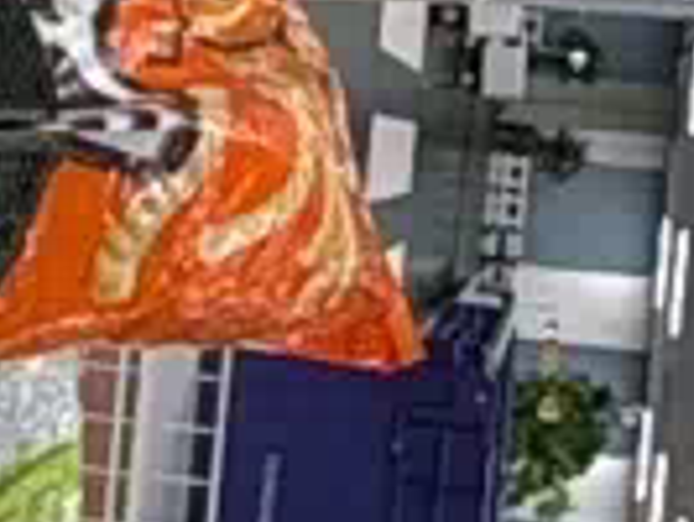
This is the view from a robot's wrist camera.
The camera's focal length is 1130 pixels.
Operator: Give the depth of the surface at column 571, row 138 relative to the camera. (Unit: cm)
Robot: Depth: 818.8 cm.
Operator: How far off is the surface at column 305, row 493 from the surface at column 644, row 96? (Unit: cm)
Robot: Roughly 734.6 cm in a straight line.
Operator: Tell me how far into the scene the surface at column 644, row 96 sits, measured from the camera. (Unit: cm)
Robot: It's 809.9 cm away.
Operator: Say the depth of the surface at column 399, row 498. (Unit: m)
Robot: Depth: 1.229 m.
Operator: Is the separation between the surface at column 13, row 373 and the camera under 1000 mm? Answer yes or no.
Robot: Yes.
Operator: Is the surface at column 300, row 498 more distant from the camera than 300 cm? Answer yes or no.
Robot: No.
